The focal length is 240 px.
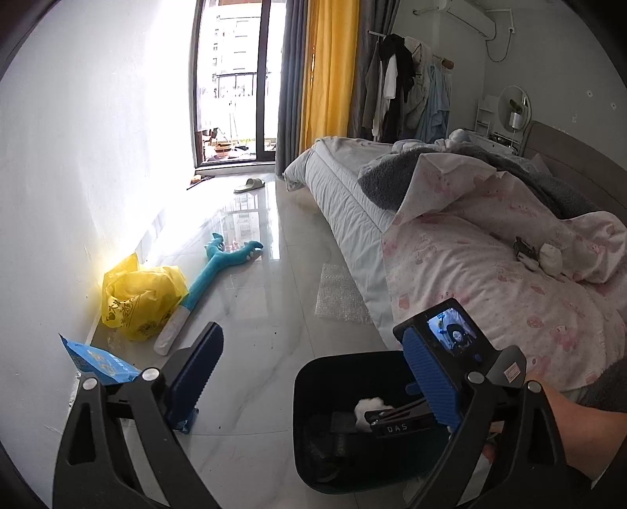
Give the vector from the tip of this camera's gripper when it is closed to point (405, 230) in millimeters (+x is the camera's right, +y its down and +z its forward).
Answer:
(185, -93, 323)

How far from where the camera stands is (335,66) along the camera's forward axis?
1.460 meters

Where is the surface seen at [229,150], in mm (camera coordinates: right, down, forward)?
(-939, -1245, 2442)

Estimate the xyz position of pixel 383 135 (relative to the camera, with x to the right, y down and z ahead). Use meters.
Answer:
(0.575, -0.996, 1.697)

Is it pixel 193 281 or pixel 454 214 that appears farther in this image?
pixel 193 281

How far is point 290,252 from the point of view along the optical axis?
107.5cm

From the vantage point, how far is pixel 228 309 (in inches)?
30.94

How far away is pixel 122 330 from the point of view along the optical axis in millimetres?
539

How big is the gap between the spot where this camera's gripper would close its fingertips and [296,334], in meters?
0.630

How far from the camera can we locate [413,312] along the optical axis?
392 mm

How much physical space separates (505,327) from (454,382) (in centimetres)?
25.8

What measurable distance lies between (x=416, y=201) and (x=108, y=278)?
87.1 centimetres

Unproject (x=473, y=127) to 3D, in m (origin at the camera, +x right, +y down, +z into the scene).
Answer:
(1.861, -1.518, 2.001)

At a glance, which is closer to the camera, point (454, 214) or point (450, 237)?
point (450, 237)

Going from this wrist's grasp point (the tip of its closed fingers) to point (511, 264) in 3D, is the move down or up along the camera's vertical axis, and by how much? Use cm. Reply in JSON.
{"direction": "up", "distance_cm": 2.7}

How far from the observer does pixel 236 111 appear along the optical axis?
2.202 meters

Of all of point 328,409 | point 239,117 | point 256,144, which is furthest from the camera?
point 239,117

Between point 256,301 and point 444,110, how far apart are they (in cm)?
215.0

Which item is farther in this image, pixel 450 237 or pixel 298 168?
pixel 298 168

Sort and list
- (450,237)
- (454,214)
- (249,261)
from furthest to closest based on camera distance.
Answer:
(249,261) → (454,214) → (450,237)

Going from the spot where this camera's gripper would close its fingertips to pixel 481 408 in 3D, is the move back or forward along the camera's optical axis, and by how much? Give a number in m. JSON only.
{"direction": "back", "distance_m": 0.077}

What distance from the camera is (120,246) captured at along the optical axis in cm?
73.7

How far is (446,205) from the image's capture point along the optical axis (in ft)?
1.304

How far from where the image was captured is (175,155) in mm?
1415

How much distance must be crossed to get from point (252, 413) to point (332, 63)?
216.4 centimetres

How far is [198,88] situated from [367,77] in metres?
1.436

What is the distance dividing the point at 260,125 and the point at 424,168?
1.985m
